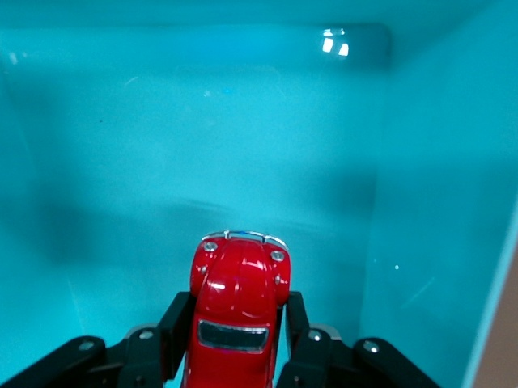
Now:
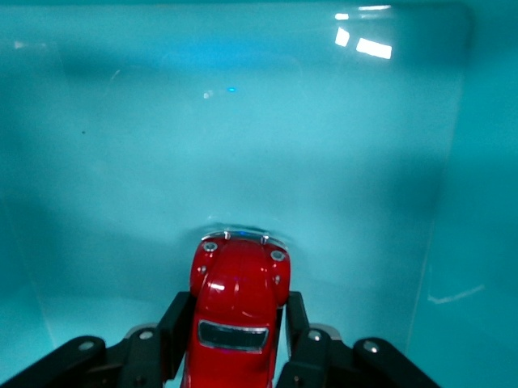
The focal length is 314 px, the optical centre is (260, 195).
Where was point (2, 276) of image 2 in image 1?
[39, 231]
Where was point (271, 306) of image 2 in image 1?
moved
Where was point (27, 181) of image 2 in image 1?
[58, 157]
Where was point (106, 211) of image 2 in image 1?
[118, 180]
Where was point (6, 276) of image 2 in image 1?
[42, 232]
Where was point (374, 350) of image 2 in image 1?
on the gripper
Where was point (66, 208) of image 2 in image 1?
[88, 179]
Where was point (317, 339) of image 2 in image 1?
on the gripper
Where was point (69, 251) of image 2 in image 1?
[89, 214]
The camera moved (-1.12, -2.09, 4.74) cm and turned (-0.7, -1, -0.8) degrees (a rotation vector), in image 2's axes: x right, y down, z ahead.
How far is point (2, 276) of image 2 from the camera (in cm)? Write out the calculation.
In image 1: (39, 231)
Lens distortion: small
With the camera's turn undone = (39, 231) rotated by (0.7, 1, 0.8) degrees = (47, 224)
Shift in y = 224 - 276 = -52 px
Pixels from centre = 224 - 195 = 29 px
Depth = (focal length * move down - pixels from centre * move ahead) / shift = (314 * (-2.09) - 29 * 4.74) / (-52) = (-656.26 - 137.46) / (-52) = -793.72 / (-52) = 15.3 cm
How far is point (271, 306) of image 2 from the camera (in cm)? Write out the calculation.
In image 1: it moved, so can't triangulate
Depth by eye ~ 13.3 cm
